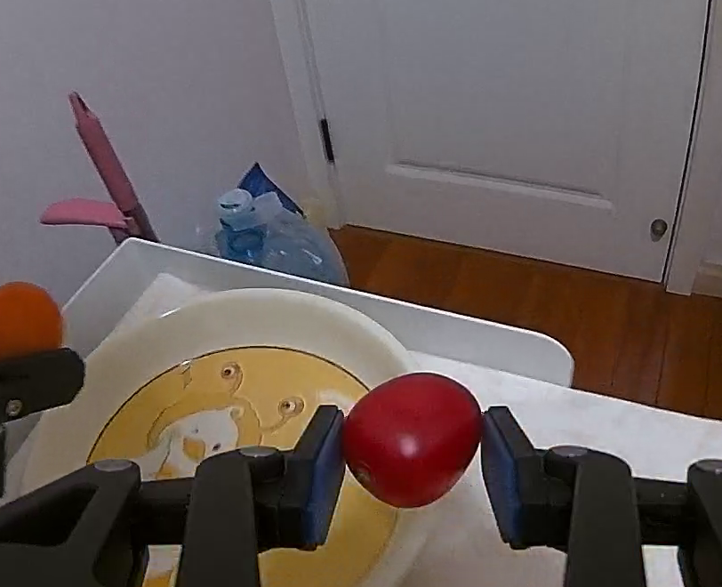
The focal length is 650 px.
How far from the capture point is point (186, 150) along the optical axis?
1128 millimetres

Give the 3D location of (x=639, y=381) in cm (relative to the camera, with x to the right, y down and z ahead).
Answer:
(53.8, 17.4, 120.1)

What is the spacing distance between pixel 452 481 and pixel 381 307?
0.20 m

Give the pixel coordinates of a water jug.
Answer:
(267, 234)

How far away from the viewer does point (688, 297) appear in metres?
1.31

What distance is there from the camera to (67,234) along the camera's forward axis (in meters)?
0.91

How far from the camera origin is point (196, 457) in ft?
1.03

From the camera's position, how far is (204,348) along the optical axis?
14.08 inches

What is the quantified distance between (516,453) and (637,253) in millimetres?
1324

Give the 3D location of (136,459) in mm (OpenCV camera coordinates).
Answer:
(-115, 85, 319)

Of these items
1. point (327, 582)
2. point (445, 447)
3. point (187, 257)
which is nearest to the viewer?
point (445, 447)

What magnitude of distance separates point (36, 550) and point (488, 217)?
140.5 centimetres

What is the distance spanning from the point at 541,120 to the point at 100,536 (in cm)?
122.9

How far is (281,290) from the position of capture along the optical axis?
0.35 metres

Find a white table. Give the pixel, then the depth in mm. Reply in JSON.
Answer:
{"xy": [666, 430], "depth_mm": 291}

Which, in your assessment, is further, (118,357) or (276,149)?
(276,149)

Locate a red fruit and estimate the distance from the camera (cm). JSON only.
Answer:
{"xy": [413, 451], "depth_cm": 13.0}

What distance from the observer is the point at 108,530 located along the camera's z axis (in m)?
0.08

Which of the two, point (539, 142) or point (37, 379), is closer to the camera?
point (37, 379)

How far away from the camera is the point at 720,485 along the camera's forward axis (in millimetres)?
81
